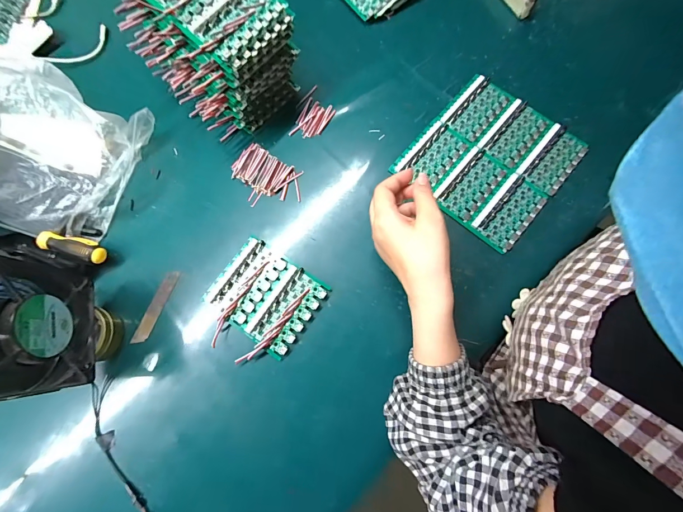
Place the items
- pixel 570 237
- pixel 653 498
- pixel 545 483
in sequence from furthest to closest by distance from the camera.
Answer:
pixel 570 237, pixel 545 483, pixel 653 498

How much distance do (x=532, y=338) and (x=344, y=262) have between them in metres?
0.217

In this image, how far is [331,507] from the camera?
0.325m

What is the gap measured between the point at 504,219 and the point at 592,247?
0.129 meters

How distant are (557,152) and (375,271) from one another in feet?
0.986

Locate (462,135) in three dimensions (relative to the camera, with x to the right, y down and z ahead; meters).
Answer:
(0.170, -0.169, 0.440)

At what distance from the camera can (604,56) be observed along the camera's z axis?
0.459m

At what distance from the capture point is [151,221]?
16.80 inches

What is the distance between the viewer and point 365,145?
44.4 centimetres

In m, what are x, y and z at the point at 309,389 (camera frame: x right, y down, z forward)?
(-0.038, 0.155, 0.365)

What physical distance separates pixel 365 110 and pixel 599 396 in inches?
16.59

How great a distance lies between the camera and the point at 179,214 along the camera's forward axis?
42.8 centimetres

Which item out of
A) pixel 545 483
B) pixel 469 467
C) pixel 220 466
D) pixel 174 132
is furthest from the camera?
pixel 174 132

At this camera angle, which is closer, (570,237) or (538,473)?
(538,473)

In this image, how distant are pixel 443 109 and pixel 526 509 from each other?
1.475ft

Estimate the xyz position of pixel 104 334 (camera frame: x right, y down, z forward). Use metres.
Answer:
(-0.277, 0.092, 0.367)

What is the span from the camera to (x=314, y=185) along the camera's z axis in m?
0.430

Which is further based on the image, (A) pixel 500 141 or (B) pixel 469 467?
(A) pixel 500 141

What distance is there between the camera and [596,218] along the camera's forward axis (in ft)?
1.330

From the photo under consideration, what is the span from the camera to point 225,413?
0.364 meters

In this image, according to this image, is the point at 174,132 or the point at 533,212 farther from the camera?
the point at 174,132

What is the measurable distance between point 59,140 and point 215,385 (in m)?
0.396

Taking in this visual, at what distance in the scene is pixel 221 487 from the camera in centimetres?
33.5
